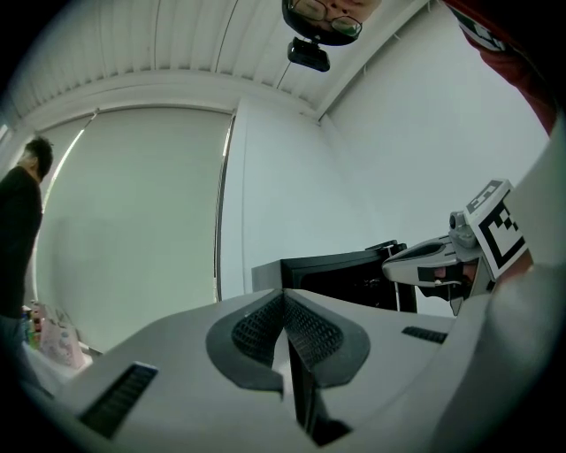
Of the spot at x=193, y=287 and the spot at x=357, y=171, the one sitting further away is the spot at x=357, y=171.
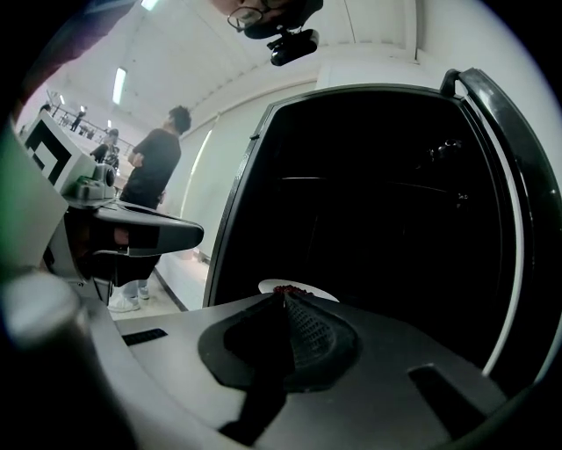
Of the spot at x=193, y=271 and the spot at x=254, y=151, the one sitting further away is the spot at x=193, y=271.
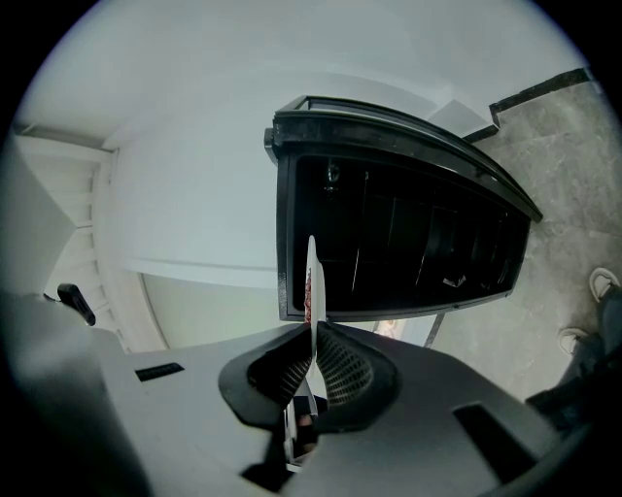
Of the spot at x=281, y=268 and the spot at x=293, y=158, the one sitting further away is the spot at x=281, y=268.
